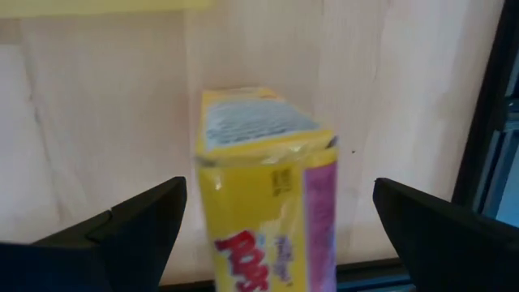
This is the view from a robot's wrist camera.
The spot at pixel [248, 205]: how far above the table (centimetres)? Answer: 12.4 centimeters.
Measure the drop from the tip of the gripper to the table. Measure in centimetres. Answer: 9.3 centimeters.
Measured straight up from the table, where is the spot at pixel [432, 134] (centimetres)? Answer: 0.0 centimeters.
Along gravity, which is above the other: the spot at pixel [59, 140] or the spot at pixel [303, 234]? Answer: The spot at pixel [303, 234].
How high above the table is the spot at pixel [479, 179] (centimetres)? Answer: 1.6 centimeters.
